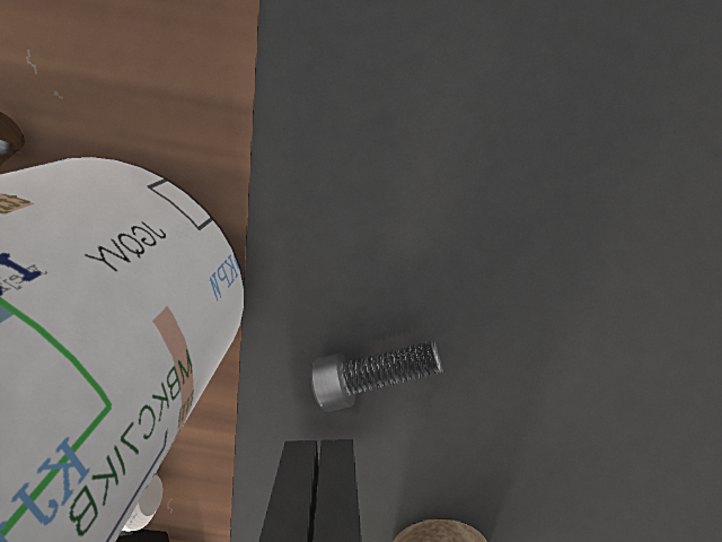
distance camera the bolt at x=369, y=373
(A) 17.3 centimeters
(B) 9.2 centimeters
B
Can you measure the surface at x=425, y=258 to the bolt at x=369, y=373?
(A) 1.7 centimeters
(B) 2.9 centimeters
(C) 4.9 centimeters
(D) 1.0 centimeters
B
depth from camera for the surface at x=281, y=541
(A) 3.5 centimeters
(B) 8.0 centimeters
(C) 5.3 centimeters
B
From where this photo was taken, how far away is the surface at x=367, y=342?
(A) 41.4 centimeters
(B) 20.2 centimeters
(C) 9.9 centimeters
C
